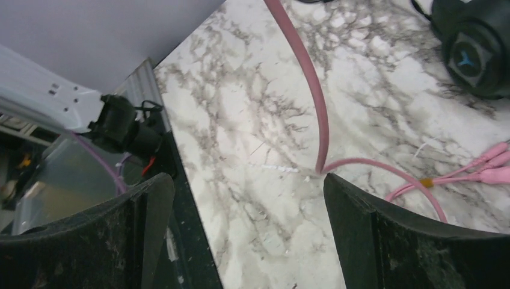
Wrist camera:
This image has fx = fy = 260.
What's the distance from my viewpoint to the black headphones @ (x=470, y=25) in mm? 234
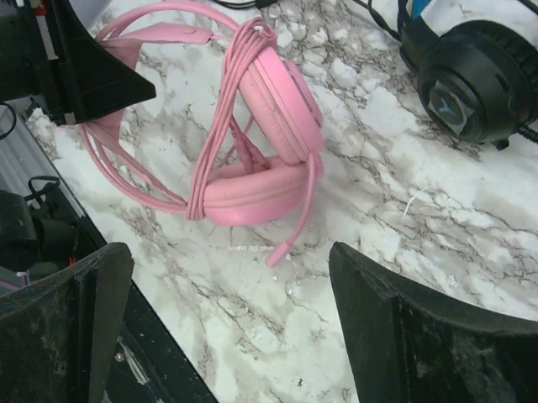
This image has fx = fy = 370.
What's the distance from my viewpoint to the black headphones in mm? 265
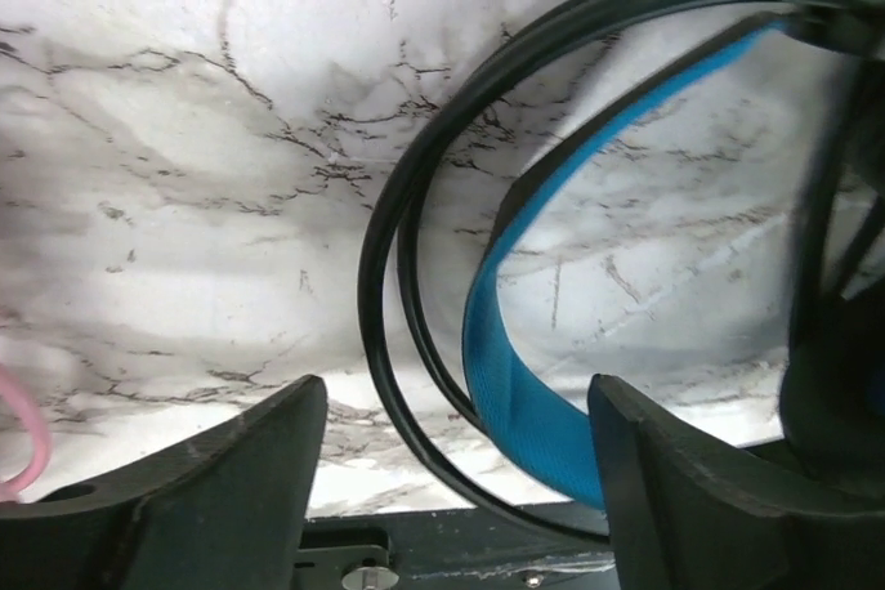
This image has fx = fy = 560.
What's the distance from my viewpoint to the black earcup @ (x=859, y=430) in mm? 160
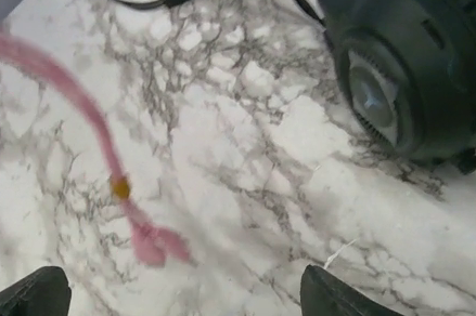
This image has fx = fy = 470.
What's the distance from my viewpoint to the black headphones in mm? 206
